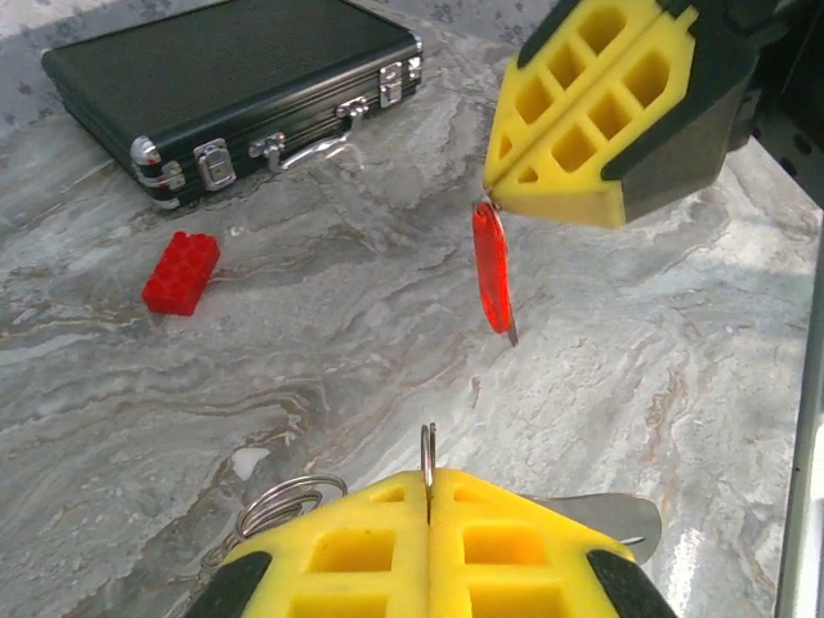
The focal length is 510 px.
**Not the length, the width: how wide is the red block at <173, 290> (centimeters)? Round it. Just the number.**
4

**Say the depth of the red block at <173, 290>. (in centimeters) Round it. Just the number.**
35

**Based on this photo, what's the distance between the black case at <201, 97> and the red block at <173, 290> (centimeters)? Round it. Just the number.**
17

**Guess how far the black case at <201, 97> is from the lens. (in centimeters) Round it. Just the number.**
41

